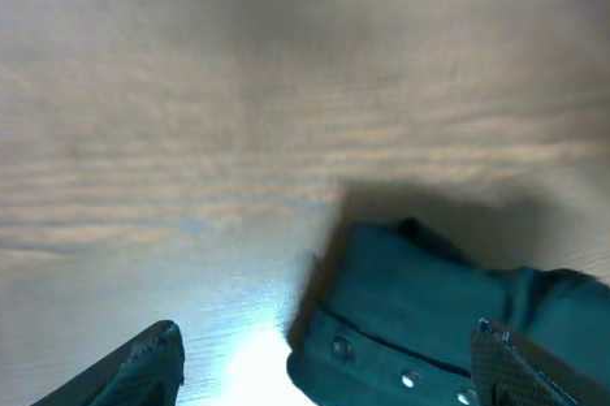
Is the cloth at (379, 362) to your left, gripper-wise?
No
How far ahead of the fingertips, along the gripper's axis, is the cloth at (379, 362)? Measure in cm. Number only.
12.0
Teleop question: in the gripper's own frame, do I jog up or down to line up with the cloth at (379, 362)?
down
